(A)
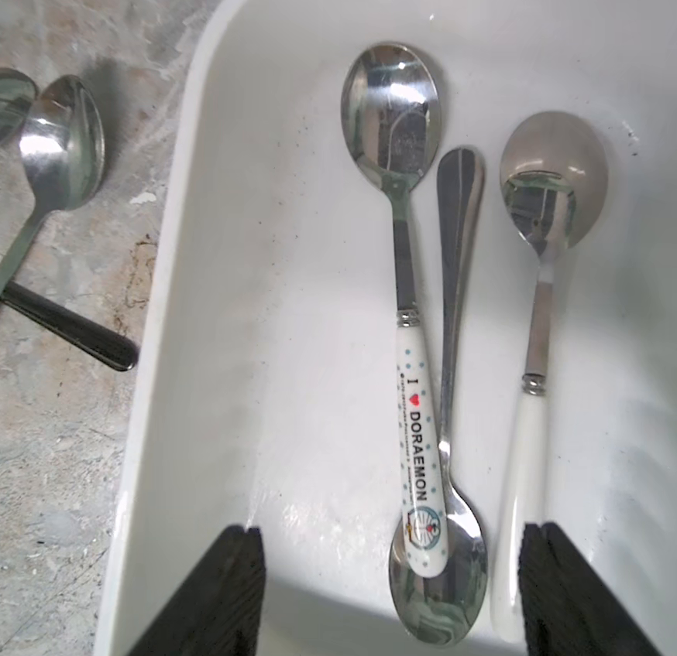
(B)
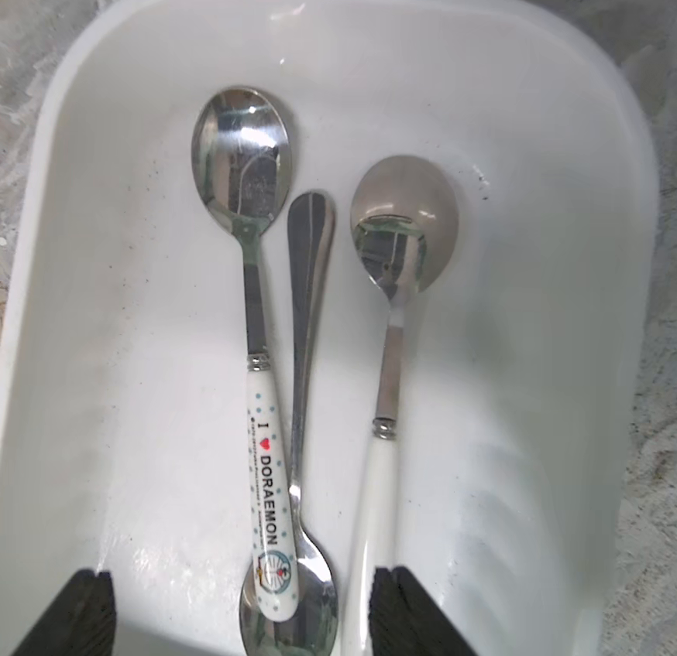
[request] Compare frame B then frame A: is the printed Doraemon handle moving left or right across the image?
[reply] right
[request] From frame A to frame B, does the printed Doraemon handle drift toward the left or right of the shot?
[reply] left
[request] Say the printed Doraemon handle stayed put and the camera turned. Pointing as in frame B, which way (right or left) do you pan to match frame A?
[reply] left
